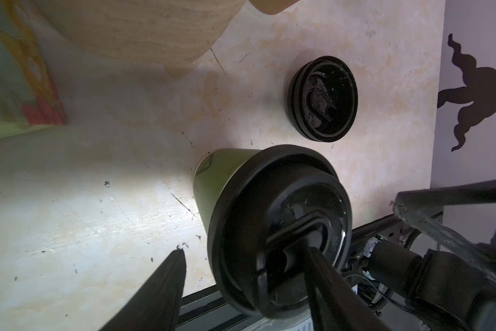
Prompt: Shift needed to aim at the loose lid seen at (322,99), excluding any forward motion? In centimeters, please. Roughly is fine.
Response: right: 10, then up: 3

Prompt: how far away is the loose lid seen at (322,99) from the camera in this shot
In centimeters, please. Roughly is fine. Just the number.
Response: 24

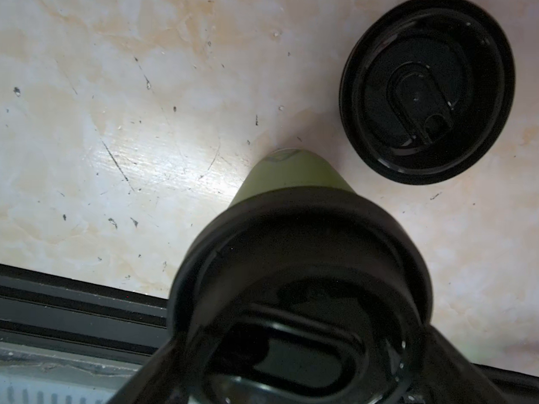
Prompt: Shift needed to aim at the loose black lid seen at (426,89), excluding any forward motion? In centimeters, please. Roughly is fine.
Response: right: 7, then up: 6

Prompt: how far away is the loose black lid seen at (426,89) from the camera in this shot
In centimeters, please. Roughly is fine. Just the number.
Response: 17

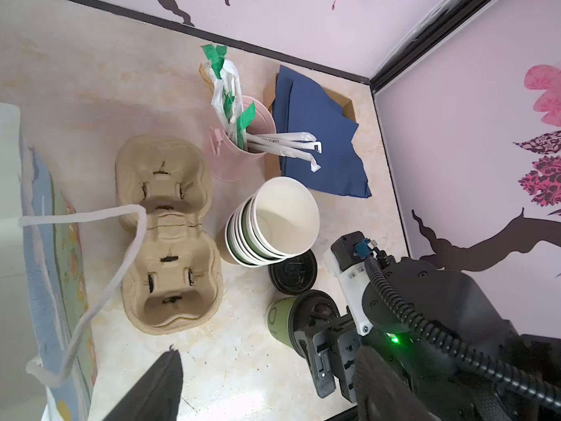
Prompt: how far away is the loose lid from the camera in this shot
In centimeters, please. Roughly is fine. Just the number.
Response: 50

